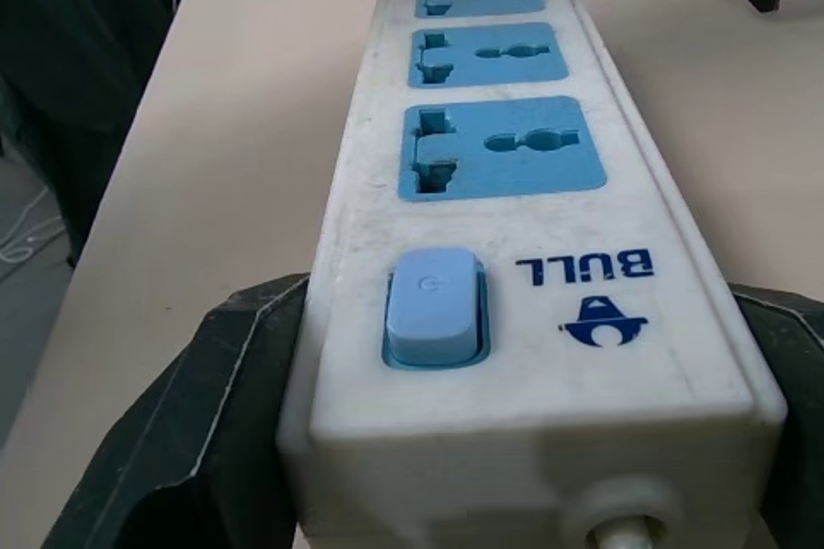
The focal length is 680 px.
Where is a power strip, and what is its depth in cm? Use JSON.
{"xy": [529, 370], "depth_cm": 7.3}
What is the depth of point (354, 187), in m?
0.10
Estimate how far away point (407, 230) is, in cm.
9.3
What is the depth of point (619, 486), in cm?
7.1
